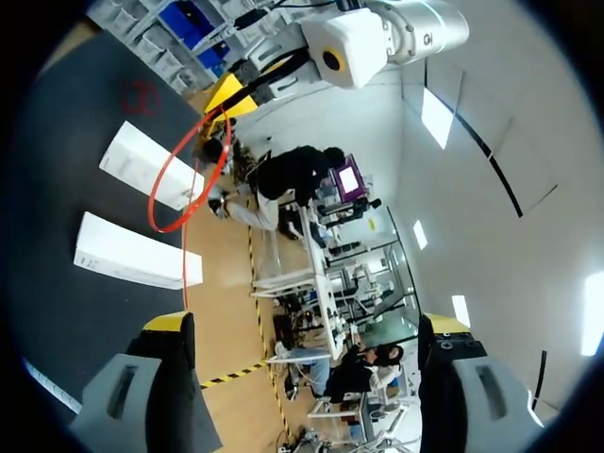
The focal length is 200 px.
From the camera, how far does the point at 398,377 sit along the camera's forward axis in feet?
9.844

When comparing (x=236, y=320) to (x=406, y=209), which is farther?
(x=406, y=209)

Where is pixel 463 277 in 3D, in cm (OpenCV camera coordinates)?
(246.4, 73.8, 234.7)

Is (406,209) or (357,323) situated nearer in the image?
(357,323)

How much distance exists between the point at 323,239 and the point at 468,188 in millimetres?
1880

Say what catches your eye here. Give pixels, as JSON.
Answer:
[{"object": "tape", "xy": [166, 170]}]

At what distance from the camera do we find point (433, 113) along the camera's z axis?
172.7cm

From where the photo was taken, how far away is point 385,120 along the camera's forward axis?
2.744 m

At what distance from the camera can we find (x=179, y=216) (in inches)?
18.97

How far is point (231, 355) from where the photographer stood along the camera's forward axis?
4.341ft

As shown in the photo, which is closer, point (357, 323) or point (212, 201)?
point (212, 201)

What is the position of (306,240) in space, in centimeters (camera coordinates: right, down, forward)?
(-0.7, 8.8, 191.2)

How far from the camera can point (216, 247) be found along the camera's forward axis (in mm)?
1674

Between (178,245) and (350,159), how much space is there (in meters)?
2.356

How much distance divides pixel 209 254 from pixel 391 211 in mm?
5253

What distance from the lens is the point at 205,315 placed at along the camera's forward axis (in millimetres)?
1261

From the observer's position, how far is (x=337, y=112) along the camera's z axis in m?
2.525

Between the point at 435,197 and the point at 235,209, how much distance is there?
301.7 centimetres
